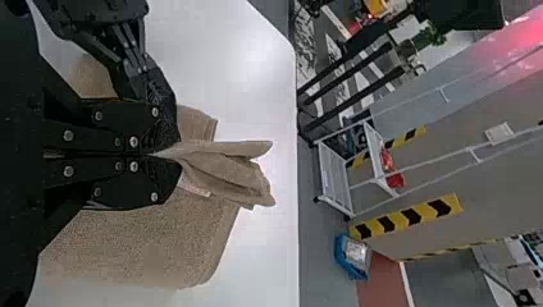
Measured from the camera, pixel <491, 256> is 5.233m away.
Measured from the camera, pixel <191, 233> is 0.289m away.
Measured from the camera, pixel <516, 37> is 1.992m away.
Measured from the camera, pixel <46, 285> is 0.205m away.
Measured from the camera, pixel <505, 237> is 2.050m away.
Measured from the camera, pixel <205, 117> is 0.362m away.
